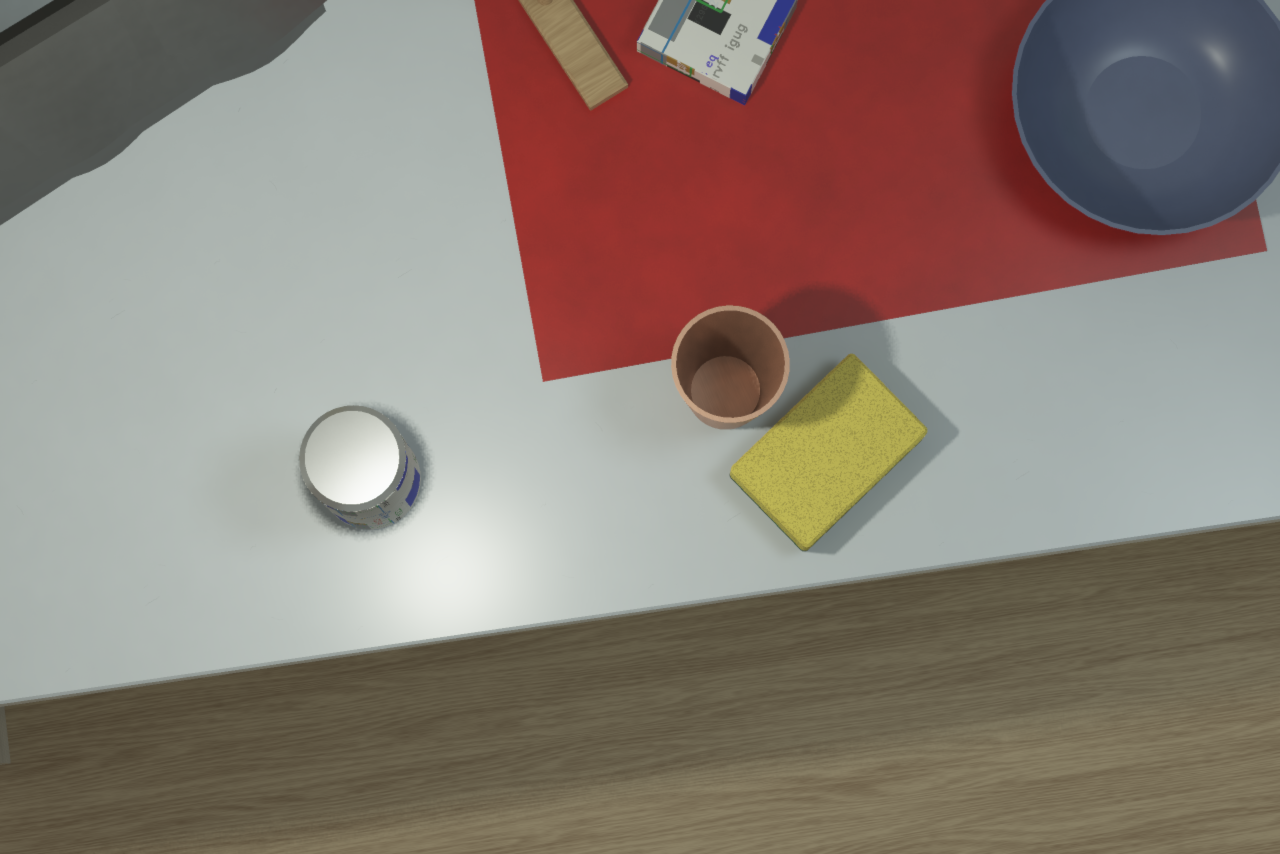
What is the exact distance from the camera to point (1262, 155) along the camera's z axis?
1835mm

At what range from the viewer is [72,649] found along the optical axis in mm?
1828

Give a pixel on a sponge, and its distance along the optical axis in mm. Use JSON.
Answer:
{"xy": [827, 452], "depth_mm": 1809}

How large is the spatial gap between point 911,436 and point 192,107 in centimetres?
52.9

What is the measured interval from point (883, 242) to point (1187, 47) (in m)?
0.243

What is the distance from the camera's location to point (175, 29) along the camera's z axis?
1492 mm

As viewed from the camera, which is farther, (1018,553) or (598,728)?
(598,728)

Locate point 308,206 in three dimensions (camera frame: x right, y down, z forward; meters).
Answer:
(-0.221, -0.147, 1.867)

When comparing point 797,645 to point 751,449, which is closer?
point 751,449

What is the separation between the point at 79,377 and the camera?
1.852 metres

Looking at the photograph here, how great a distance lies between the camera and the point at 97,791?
95.41 inches

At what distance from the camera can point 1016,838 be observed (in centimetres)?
241.6

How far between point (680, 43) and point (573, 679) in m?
0.755

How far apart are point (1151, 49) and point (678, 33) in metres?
0.318

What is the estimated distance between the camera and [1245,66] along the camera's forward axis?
73.07 inches

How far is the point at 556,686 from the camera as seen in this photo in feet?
7.987

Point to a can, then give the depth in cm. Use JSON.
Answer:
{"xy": [360, 467], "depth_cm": 172.1}

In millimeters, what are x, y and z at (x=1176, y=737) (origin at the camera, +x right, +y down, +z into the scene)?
(466, 269, 2427)
